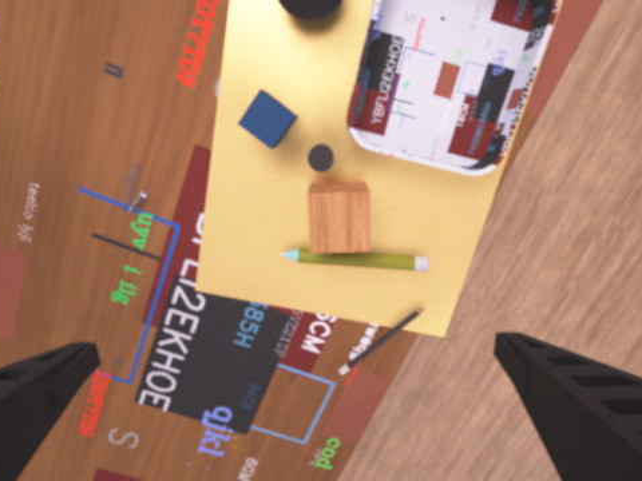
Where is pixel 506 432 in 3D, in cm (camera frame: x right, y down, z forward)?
(66.4, 68.3, 129.0)

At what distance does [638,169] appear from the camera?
3.271 ft

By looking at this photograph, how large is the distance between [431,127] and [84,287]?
36.2 centimetres

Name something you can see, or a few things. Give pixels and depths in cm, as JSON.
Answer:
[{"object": "cap", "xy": [320, 158], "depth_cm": 30.6}, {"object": "block", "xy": [339, 217], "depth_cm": 29.9}, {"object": "bolt", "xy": [138, 201], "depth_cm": 34.6}, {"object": "tray", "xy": [447, 79], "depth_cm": 30.8}, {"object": "cube", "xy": [268, 119], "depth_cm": 29.5}, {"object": "marker", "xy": [360, 259], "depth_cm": 34.8}]

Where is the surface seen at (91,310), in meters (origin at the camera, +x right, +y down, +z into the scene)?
(-0.227, 0.070, 0.388)

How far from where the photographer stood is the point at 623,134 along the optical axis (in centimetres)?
97.0

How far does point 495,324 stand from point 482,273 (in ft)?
0.615

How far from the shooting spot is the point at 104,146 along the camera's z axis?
13.29 inches

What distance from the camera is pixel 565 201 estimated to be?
1.032 meters

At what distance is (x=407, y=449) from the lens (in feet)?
4.340

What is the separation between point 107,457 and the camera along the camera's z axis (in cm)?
44.7

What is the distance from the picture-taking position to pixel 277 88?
0.318 metres

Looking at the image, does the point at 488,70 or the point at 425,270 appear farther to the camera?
the point at 425,270

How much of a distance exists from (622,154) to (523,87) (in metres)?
0.986

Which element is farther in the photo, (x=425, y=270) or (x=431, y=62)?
(x=425, y=270)

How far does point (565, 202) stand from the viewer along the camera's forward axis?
103.3 centimetres

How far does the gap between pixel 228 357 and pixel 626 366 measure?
4.639 ft
